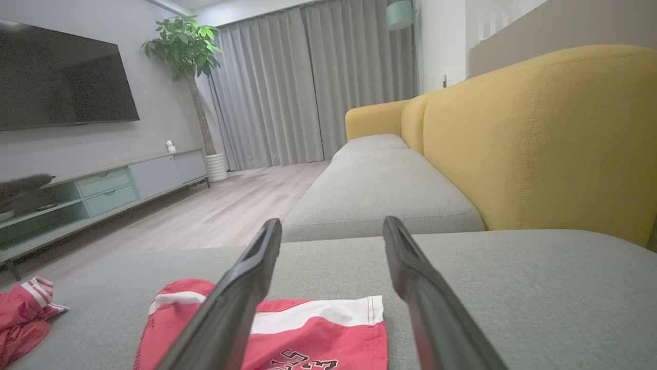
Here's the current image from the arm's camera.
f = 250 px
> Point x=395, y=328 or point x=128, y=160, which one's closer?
point x=395, y=328
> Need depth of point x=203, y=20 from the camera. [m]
3.504 m
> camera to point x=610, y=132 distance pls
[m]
0.448 m
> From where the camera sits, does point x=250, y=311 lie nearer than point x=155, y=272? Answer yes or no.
yes
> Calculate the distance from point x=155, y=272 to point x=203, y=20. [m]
4.350 m
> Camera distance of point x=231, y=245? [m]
1.453 m
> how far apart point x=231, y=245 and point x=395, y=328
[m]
1.349 m
